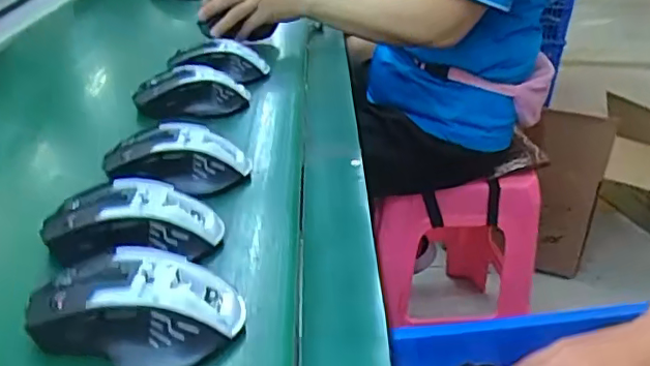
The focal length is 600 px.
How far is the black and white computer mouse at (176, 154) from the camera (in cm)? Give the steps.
Edges: (114, 147), (249, 175)
True span ~ 11.3 cm
Span in pixels = sqrt((249 - 114)**2 + (175 - 147)**2) = 138 px
Depth = focal length * true span / span in pixels = 600 * 11.3 / 138 = 49.1 cm
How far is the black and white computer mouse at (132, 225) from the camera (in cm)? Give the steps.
Edges: (40, 230), (224, 222)
True span ~ 12.6 cm
Span in pixels = sqrt((224 - 40)**2 + (230 - 222)**2) = 184 px
Depth = focal length * true span / span in pixels = 600 * 12.6 / 184 = 41.1 cm
